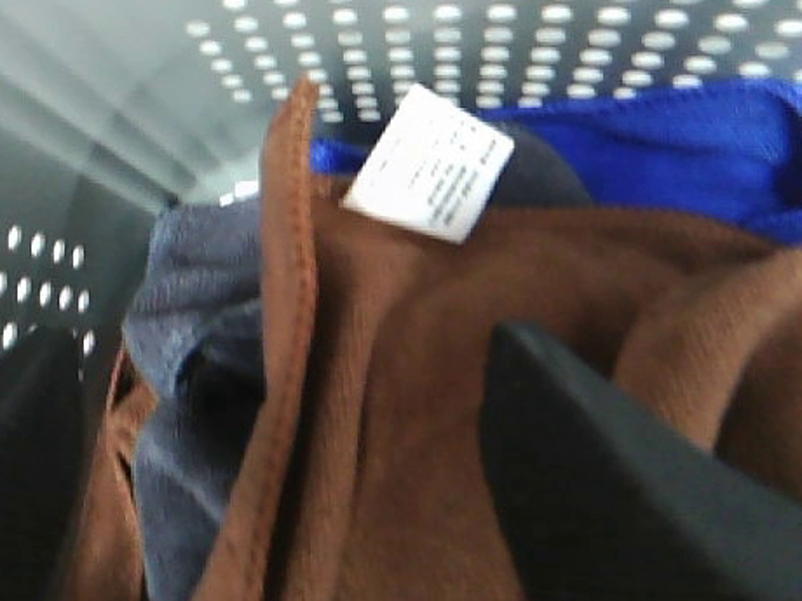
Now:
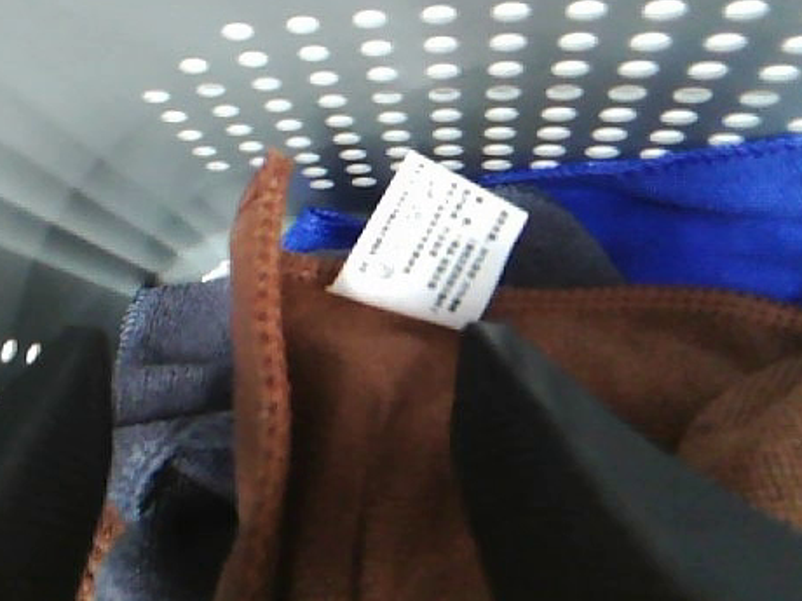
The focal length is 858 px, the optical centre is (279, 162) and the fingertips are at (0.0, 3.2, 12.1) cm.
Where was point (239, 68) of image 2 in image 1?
[273, 5]
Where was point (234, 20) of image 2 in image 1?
out of view
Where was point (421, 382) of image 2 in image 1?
[419, 282]
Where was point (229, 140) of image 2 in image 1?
[255, 72]
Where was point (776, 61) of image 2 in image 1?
[730, 14]
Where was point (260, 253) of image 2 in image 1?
[292, 162]
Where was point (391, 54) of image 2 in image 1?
out of view
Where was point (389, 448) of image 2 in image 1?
[392, 334]
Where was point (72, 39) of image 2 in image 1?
out of view
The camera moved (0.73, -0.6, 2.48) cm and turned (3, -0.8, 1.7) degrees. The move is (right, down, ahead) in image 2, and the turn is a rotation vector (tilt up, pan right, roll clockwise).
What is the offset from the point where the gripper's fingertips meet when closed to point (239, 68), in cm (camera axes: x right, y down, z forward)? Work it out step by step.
Same point in image 1: (273, 5)
Lens distortion: small
Without the rotation = (273, 5) rotated by (-3, 0.8, -1.7) degrees = (281, 51)
Parallax in x = 281 - 239 = 42 px
Pixels from centre = 281 - 279 = 2 px
Depth = (focal length × move right - pixels from centre × move ahead) / parallax = (858 × 0.73 - 2 × 2.48) / 42 = (626.34 - 4.96) / 42 = 621.38 / 42 = 14.8 cm
Right of the camera = (x - centre x) × depth / focal length = (239 - 279) × 14.8 / 858 = -0.7 cm
Down from the camera = (y - centre y) × depth / focal length = (68 - 162) × 14.8 / 858 = -1.6 cm
From the fingertips = (right, down, depth) - fingertips = (-0.7, -1.6, 14.8) - (0.0, 3.2, 12.1) = (-0.7, -4.8, 2.7) cm
Is that point where the fingertips would close? no
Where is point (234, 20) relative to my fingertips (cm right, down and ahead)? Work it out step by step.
Same point in image 1: out of view, so can't triangulate
Depth by eye ≈ 13.2 cm
Right of the camera = (x - centre x) × depth / focal length = (234 - 279) × 13.2 / 858 = -0.7 cm
Down from the camera = (y - centre y) × depth / focal length = (20 - 162) × 13.2 / 858 = -2.2 cm
From the fingertips = (right, down, depth) - fingertips = (-0.7, -2.2, 13.2) - (0.0, 3.2, 12.1) = (-0.7, -5.4, 1.1) cm
Is that point where the fingertips would close? no
